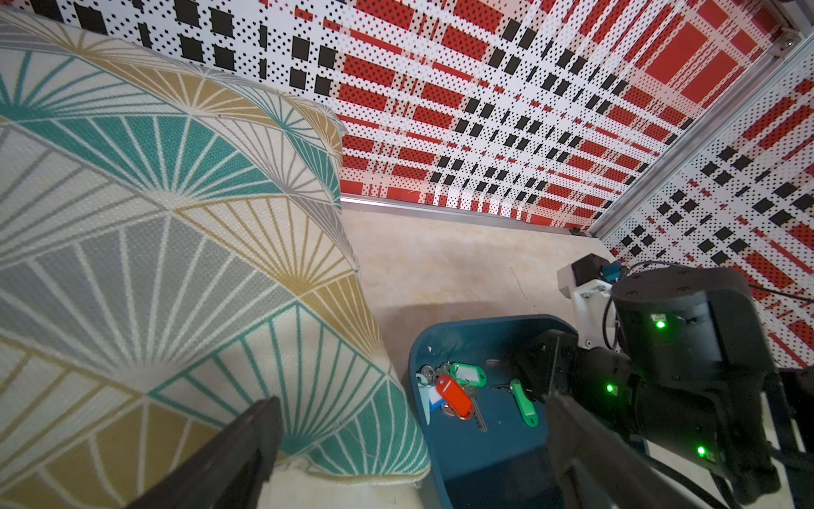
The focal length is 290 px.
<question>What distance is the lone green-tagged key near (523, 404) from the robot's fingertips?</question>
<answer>The lone green-tagged key near (523, 404) is located 0.295 m from the end effector's fingertips.</answer>
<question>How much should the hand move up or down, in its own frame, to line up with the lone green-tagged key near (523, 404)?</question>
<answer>In the tool frame, the vertical correction needed to align with the lone green-tagged key near (523, 404) is 0.212 m down.</answer>
